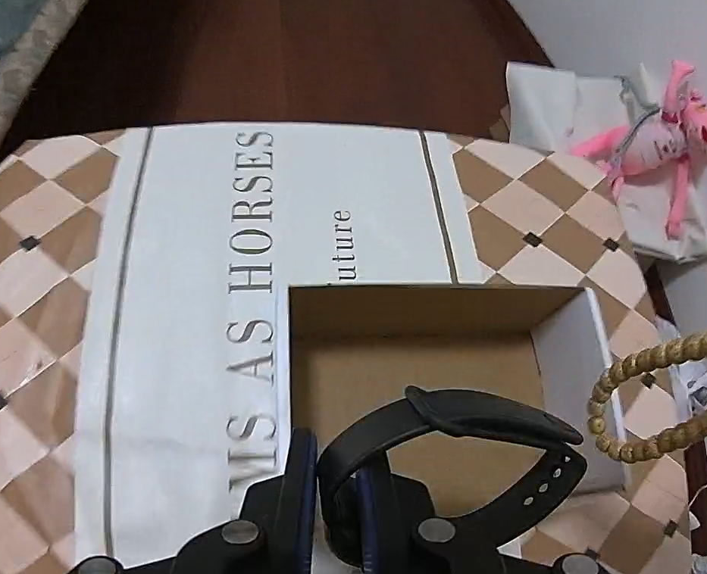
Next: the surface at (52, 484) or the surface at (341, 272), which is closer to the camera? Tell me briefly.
The surface at (52, 484), I think.
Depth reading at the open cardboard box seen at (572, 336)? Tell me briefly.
Roughly 26.2 centimetres from the viewpoint.
